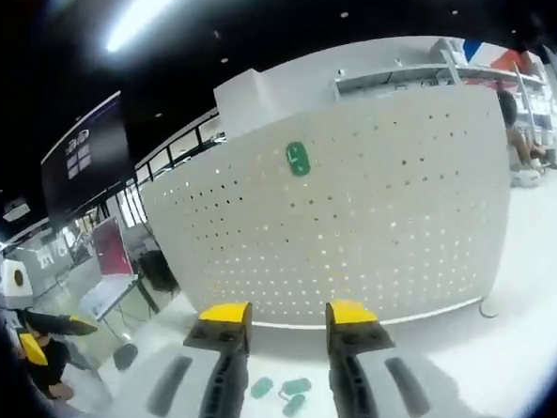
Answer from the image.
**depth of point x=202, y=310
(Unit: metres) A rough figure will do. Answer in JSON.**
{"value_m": 0.46}

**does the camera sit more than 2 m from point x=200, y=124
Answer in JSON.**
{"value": true}

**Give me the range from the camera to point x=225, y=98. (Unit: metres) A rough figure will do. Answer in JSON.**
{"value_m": 2.61}

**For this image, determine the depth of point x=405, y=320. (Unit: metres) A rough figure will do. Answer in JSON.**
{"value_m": 0.26}

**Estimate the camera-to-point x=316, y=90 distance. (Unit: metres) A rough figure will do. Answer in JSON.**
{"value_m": 2.34}

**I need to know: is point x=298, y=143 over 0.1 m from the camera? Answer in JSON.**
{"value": true}

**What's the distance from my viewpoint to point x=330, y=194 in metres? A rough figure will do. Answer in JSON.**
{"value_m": 0.25}

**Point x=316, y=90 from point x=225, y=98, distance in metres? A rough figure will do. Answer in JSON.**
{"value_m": 1.34}

